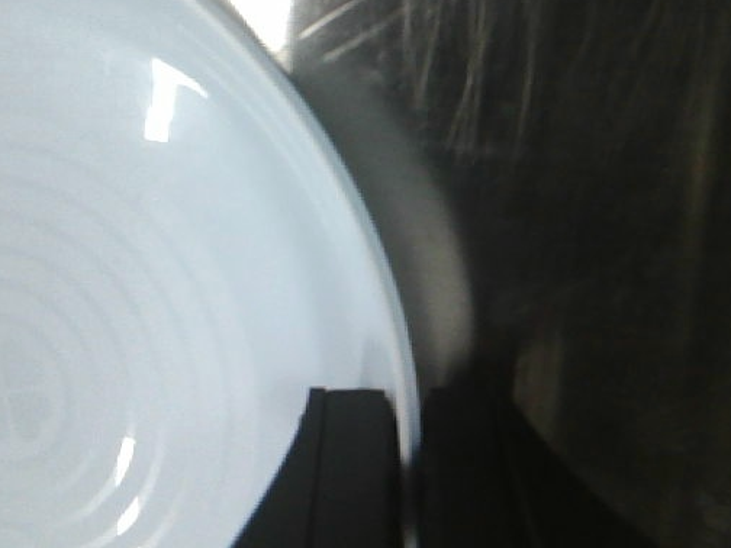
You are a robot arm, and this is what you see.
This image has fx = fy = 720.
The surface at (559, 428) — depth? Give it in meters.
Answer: 0.123 m
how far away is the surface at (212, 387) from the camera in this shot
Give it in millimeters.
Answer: 165 mm
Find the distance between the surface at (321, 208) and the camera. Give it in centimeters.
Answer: 12.5 cm
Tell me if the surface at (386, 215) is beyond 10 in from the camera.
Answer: no
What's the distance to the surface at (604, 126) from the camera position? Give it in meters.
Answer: 0.112 m
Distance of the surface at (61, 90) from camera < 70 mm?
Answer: no
